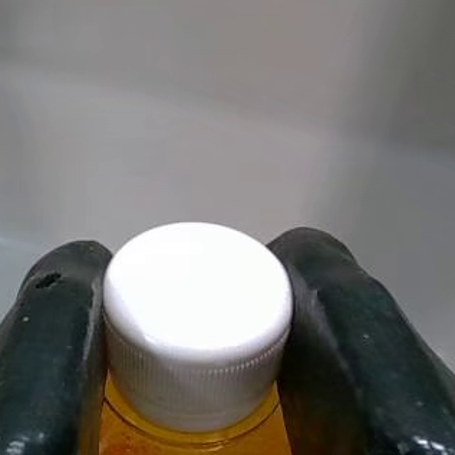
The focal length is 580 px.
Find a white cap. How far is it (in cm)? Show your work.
Location: (197, 294)
Opposite edges: (198, 223), (198, 431)
Apparent span = 431 - 223 = 208 px
Physical span ~ 3.1 cm
Depth = focal length * physical span / apparent span = 580 * 3.1 / 208 = 8.6 cm
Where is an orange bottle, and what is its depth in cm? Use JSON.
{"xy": [197, 359], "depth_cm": 7.3}
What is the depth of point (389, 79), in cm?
17.5
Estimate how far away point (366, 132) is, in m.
0.188
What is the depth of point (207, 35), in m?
0.183
